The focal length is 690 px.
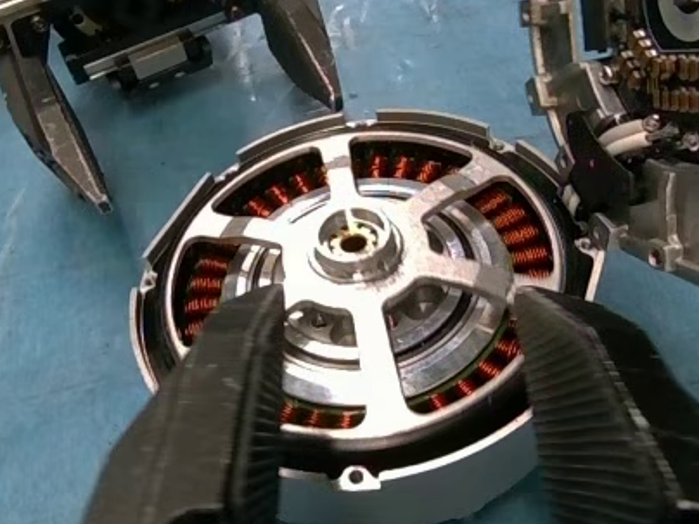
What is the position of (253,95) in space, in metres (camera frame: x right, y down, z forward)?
(-0.033, -0.057, 0.232)

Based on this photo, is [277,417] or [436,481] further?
[436,481]

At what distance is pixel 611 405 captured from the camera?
0.069 metres

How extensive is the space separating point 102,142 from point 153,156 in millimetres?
23

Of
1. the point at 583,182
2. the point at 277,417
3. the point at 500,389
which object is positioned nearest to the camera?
the point at 277,417

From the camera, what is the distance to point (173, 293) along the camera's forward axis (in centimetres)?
13.6

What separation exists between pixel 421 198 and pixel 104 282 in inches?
3.81

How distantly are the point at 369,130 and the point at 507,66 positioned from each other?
8.3 centimetres

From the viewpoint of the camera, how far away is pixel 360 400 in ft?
0.390

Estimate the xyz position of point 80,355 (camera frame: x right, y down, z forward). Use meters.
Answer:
(-0.069, 0.024, 0.172)

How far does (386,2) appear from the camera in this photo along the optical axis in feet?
0.854

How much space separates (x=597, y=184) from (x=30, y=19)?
0.552ft

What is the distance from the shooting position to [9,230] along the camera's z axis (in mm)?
210

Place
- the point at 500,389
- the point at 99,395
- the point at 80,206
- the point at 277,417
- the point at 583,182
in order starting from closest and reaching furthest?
the point at 277,417 → the point at 500,389 → the point at 583,182 → the point at 99,395 → the point at 80,206

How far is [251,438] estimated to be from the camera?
6.6 cm

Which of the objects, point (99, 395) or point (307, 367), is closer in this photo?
point (307, 367)

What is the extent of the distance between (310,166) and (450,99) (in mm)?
76

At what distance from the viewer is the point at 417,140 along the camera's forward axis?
155 mm

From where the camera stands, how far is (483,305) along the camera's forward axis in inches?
5.03

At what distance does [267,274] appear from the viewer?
0.137 meters

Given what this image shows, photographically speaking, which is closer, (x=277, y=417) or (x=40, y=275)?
(x=277, y=417)

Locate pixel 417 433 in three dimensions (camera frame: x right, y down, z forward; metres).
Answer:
(0.011, 0.027, 0.108)

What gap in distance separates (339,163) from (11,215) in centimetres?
12.3
